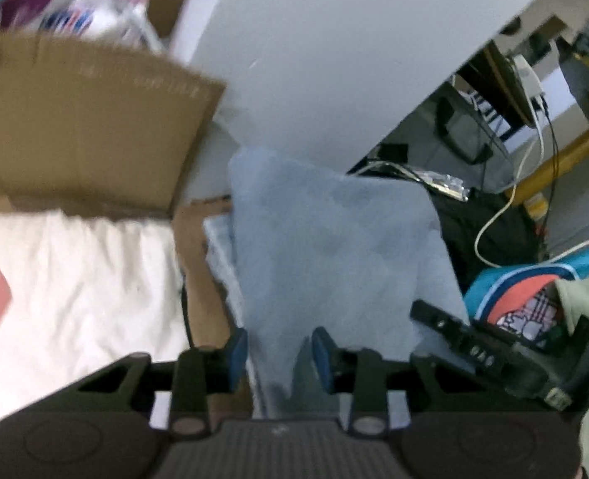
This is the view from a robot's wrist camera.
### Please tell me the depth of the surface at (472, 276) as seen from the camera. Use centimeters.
About 35.3 cm from the camera.

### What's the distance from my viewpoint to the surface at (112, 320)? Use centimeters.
Estimated at 23.9 cm.

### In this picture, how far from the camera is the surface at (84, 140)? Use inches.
About 8.0 in.

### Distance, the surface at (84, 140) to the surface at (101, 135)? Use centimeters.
Straight line: 1.8 cm.

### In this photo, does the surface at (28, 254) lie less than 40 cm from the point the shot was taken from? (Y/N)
Y

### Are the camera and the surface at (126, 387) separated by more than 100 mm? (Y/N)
N

